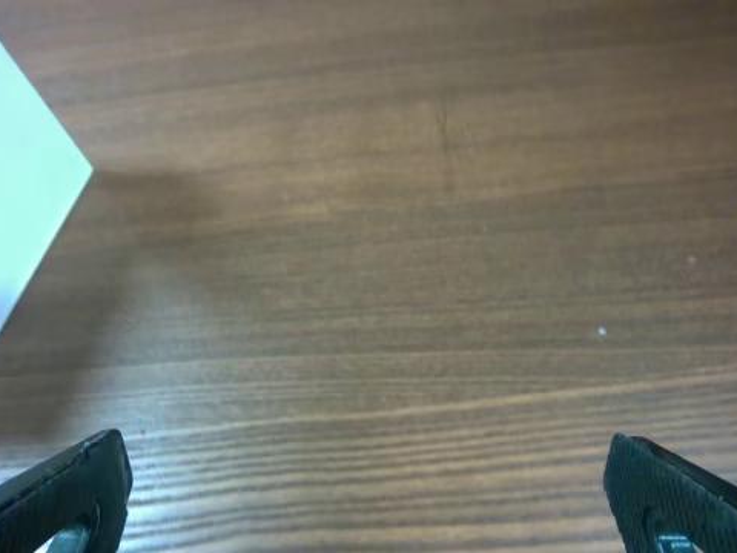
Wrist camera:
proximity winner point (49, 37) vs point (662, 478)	point (662, 478)
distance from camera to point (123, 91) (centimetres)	39.8
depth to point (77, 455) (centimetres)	8.0
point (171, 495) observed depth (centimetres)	21.2
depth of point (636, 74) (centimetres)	34.3
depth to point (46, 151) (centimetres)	30.1
